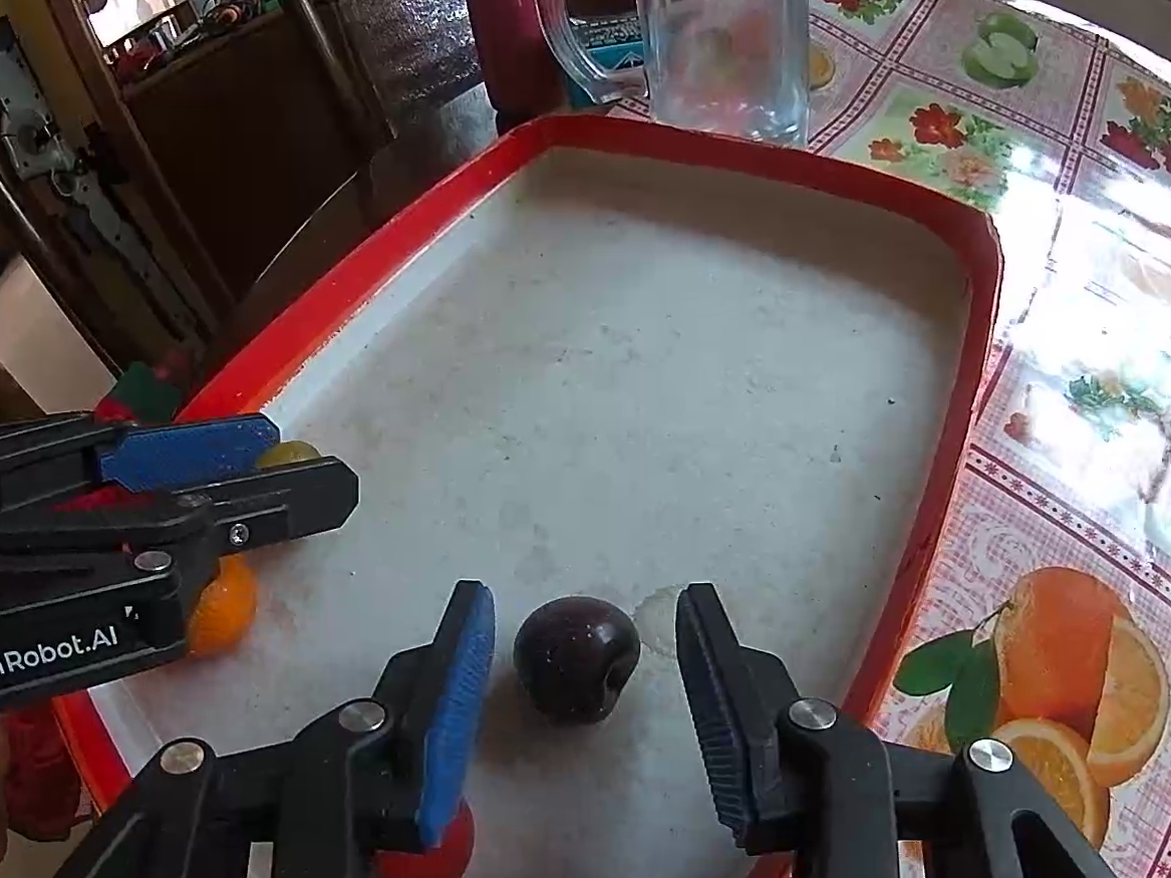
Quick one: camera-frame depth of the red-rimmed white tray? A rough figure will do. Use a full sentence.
The distance between the lens and the red-rimmed white tray is 0.19 m.
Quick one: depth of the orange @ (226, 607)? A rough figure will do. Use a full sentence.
The distance between the lens and the orange @ (226, 607) is 0.14 m.
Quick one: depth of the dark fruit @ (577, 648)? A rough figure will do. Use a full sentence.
The distance between the lens and the dark fruit @ (577, 648) is 0.12 m.
